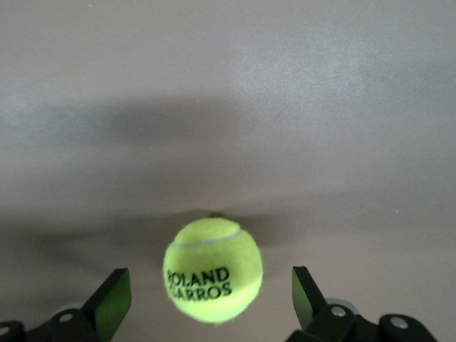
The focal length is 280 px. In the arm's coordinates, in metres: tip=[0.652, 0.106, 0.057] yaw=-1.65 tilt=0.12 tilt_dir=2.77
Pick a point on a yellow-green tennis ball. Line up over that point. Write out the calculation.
Yellow-green tennis ball: at (212, 265)
Going straight down, the gripper lands at: (211, 272)
Error right in the picture ≈ 0.001 m
Error up in the picture ≈ 0.004 m
Picture right, in the arm's axes = (cos(yaw), sin(yaw)) = (cos(-1.65), sin(-1.65)) = (-0.079, -0.997)
Picture up, in the arm's axes = (-sin(yaw), cos(yaw)) = (0.997, -0.079)
Move = error right × picture right + error up × picture up = 0.001 × (-0.079, -0.997) + 0.004 × (0.997, -0.079) = (0.004, -0.001) m
Goal = tip + move = (0.652, 0.106) + (0.004, -0.001) = (0.656, 0.105) m
Distance to move = √(0.004² + (-0.001)²) = 0.004 m
Lined up before the move (within 0.02 m)? 0.004 < 0.02, so yes
